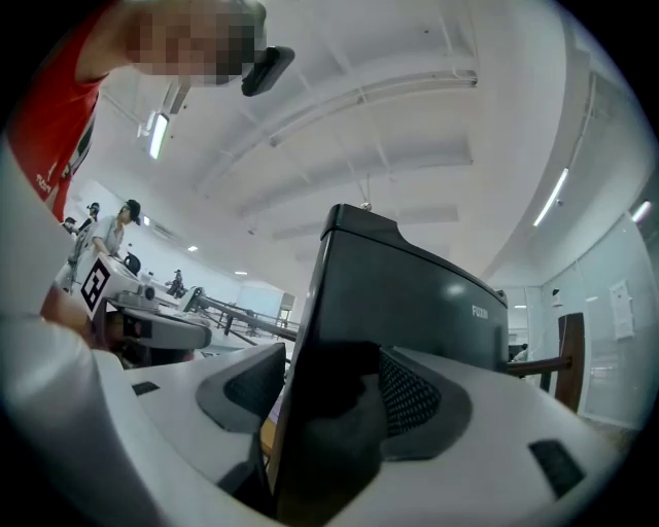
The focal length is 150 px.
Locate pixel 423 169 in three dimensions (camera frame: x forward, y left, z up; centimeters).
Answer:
(203.8, -150.5, 155.8)

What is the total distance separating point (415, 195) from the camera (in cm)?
276.9

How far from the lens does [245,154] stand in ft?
7.274

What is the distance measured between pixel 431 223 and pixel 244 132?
4.200 meters

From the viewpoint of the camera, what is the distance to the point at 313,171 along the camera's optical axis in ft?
9.033

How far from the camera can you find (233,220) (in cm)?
442.3

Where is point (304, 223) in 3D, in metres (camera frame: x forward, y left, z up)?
(4.568, 0.774, 1.281)

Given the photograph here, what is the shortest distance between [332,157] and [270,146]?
1072 mm

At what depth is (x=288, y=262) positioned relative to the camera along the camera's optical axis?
20.566 ft

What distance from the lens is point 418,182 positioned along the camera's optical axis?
2483 mm

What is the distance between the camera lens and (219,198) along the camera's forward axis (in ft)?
12.082

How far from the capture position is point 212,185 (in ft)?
10.258

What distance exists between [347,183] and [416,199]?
4.894ft

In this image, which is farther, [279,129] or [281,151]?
[281,151]

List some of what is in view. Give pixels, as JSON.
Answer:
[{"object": "door", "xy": [411, 300]}]

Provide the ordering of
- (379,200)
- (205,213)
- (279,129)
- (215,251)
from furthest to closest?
(215,251), (205,213), (379,200), (279,129)

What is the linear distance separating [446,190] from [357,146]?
189.3 cm

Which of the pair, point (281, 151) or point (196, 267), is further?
point (196, 267)
